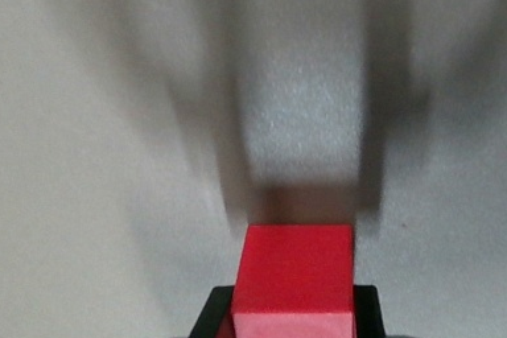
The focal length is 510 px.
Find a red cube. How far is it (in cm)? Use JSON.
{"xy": [293, 292], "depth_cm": 14.2}
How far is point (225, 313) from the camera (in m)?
0.142
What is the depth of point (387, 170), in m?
0.164
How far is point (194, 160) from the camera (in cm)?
16.3
